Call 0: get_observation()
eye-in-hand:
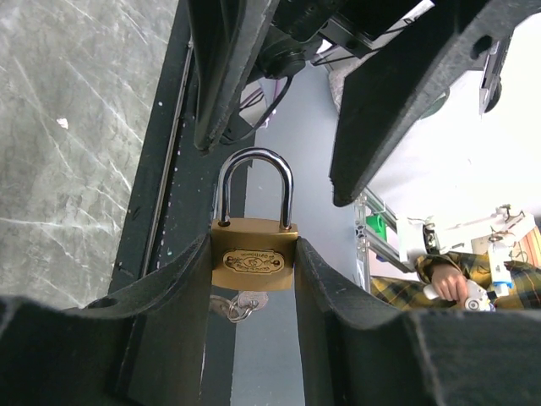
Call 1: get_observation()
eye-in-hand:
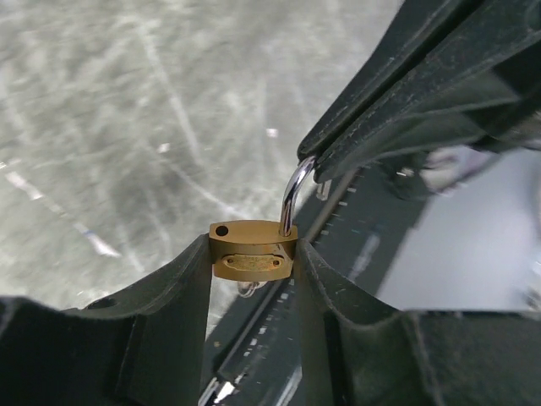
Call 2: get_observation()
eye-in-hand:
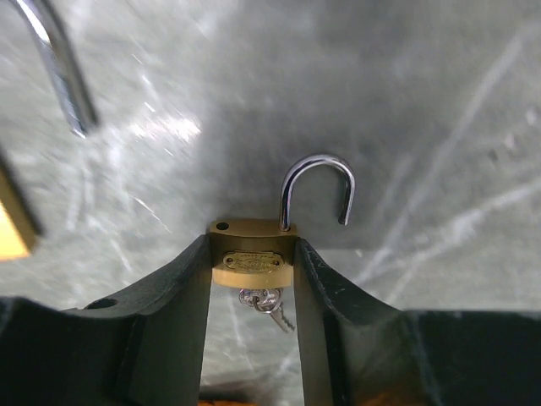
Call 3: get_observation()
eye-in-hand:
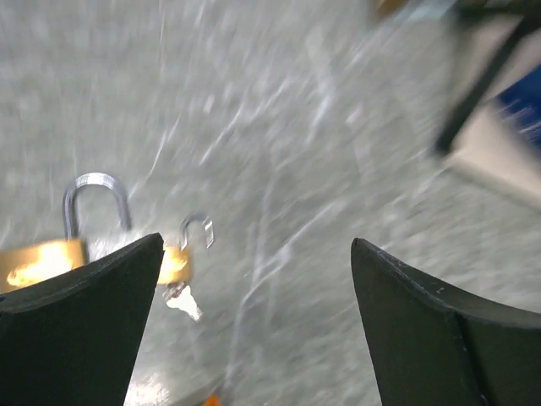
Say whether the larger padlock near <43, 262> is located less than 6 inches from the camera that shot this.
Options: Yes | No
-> No
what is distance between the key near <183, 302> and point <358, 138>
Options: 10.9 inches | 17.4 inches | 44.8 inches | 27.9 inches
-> 10.9 inches
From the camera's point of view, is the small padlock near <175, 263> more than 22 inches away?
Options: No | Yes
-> No
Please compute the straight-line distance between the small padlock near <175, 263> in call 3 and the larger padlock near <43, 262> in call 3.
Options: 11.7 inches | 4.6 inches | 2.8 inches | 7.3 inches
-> 4.6 inches
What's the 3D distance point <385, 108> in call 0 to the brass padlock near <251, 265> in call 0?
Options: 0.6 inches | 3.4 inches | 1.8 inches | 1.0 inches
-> 3.4 inches
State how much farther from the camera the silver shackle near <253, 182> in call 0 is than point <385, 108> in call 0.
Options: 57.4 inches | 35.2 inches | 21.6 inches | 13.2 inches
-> 13.2 inches
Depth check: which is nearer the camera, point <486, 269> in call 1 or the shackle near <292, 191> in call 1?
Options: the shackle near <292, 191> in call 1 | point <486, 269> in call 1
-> the shackle near <292, 191> in call 1
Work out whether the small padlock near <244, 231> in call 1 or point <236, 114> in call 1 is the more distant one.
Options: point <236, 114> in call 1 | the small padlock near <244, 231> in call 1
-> point <236, 114> in call 1
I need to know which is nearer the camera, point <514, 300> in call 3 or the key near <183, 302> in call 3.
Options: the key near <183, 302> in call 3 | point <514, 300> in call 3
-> the key near <183, 302> in call 3
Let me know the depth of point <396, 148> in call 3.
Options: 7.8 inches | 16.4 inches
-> 16.4 inches
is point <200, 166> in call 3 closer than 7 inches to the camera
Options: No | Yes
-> No
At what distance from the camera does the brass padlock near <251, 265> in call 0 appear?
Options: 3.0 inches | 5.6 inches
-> 5.6 inches
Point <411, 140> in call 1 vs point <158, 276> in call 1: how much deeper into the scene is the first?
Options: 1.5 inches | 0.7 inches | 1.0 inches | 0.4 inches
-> 1.5 inches
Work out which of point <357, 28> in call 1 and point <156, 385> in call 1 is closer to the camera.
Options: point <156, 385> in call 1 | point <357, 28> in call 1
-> point <156, 385> in call 1
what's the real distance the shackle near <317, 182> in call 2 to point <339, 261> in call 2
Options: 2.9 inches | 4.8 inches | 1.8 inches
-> 1.8 inches
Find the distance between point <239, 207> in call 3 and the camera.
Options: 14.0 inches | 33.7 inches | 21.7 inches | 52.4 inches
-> 14.0 inches
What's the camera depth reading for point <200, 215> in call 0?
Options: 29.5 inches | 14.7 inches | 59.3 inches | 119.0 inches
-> 14.7 inches
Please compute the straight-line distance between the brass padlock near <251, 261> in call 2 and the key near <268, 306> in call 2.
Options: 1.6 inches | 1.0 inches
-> 1.6 inches
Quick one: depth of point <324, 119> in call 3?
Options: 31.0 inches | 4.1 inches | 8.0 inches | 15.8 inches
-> 15.8 inches
